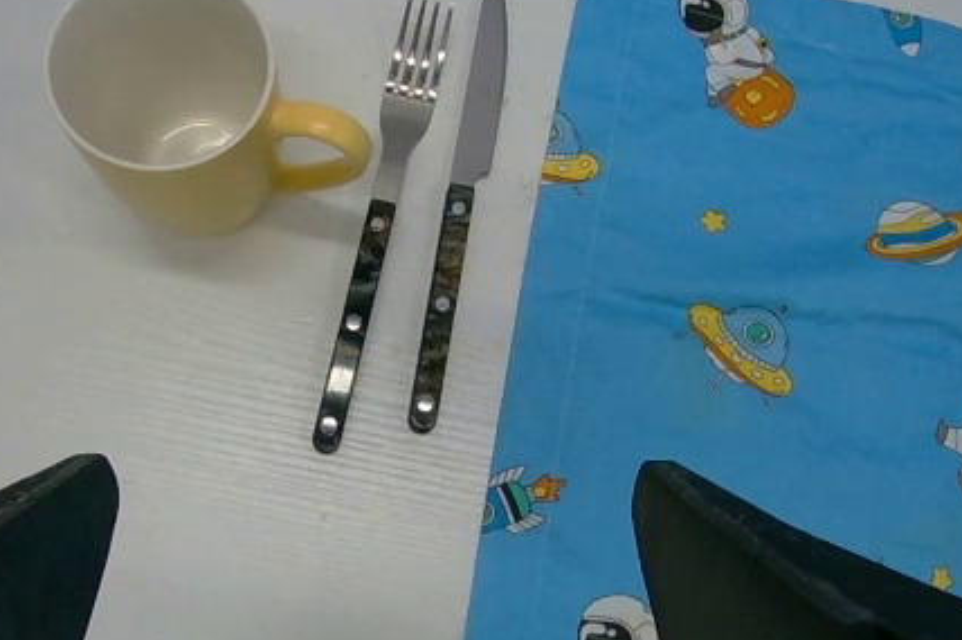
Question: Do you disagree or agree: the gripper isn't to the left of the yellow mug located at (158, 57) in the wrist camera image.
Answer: agree

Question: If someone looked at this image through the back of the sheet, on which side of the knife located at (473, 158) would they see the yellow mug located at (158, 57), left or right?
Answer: right

